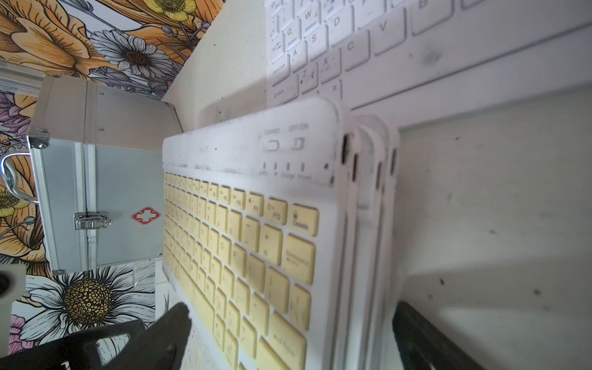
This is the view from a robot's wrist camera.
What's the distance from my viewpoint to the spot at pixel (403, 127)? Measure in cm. 9.9 centimeters.
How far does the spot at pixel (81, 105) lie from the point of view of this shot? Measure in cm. 28.0 centimeters.
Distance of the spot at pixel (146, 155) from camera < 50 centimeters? Yes.
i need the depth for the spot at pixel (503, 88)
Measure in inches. 2.9 inches.
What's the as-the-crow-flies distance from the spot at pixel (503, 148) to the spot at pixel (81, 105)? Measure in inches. 16.8 inches.
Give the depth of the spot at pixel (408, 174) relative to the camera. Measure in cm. 9.8 centimeters.
